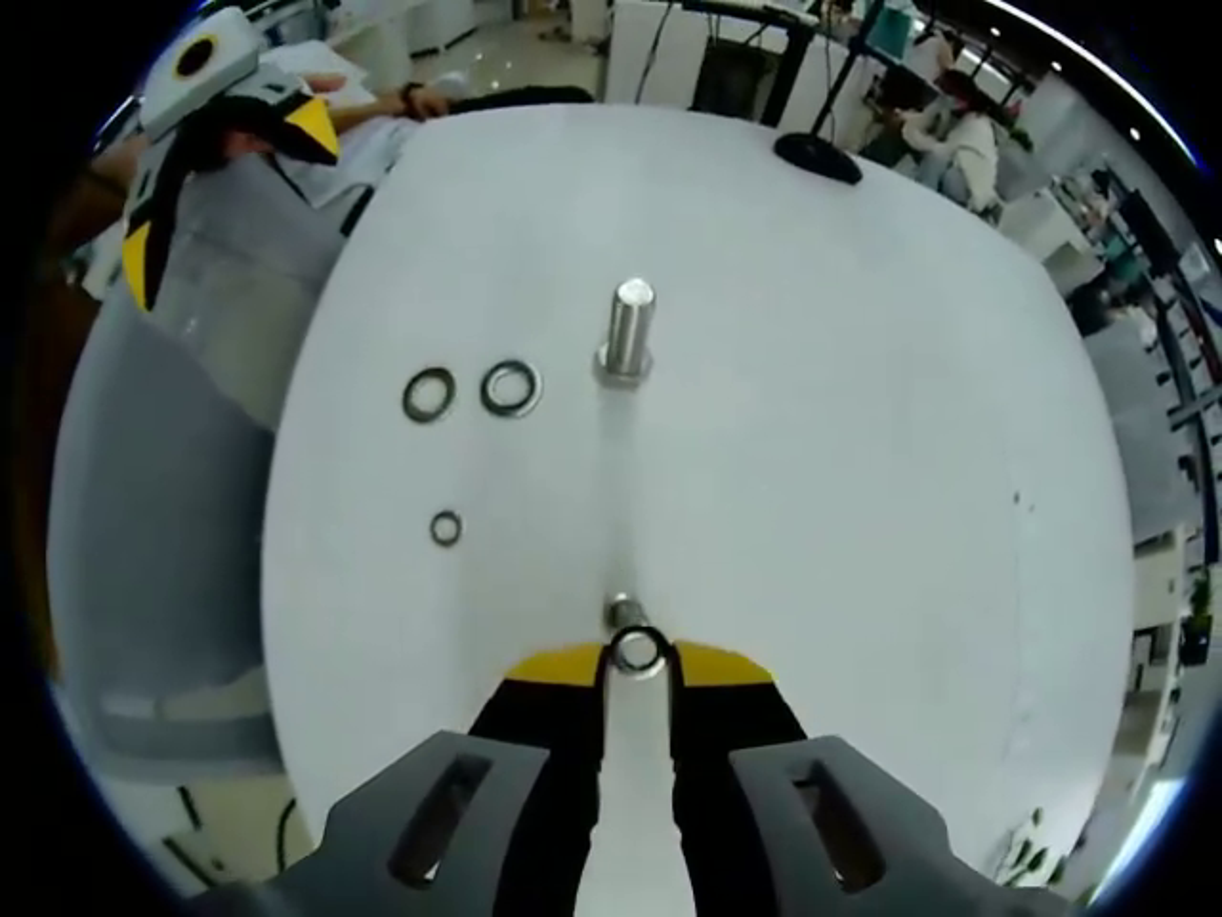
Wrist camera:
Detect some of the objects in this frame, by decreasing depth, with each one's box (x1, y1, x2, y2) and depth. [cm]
black round stand: [773, 134, 863, 185], 31.1 cm
silver metal bolt: [596, 279, 655, 388], 20.4 cm

